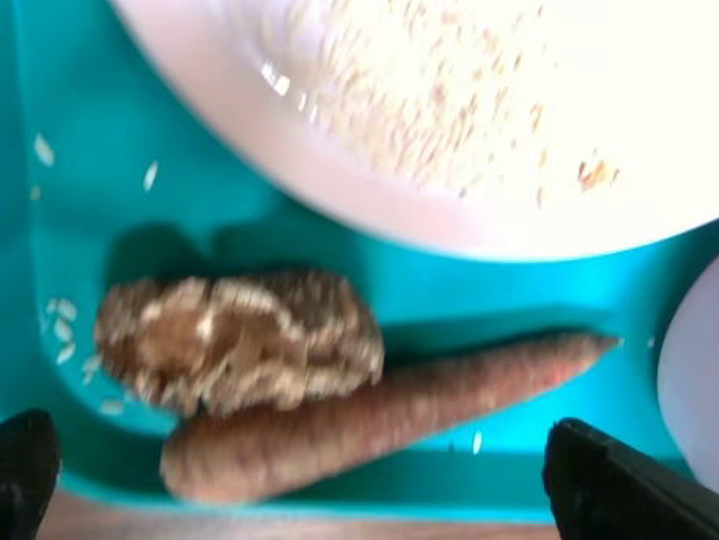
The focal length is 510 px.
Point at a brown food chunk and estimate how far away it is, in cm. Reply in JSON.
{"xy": [233, 342], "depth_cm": 12.0}
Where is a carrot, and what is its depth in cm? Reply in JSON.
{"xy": [247, 455], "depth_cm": 12.7}
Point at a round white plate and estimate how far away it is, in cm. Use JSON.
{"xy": [685, 49], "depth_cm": 11.0}
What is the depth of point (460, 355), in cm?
14.6
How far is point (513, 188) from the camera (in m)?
0.121
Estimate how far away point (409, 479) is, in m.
0.152
